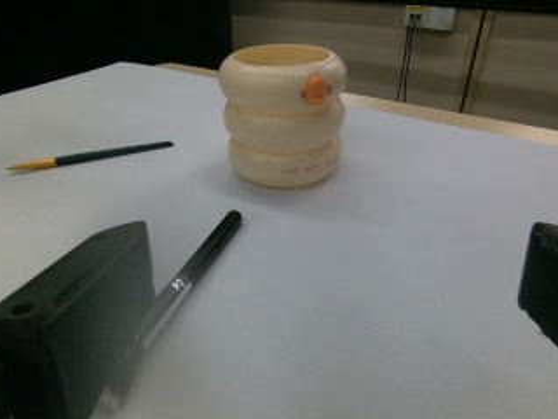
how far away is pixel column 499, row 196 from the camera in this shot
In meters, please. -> That's 0.298 metres.
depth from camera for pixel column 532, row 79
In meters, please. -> It's roughly 1.278 metres from the lens.
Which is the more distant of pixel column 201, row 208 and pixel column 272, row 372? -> Pixel column 201, row 208 is the farther one.
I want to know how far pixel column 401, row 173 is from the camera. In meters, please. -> Maybe 0.333 metres.
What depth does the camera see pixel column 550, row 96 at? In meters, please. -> It's 1.268 metres away.
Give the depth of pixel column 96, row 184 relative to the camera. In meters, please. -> It's 0.339 metres away.
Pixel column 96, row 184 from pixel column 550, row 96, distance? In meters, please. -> Roughly 1.498 metres in a straight line.
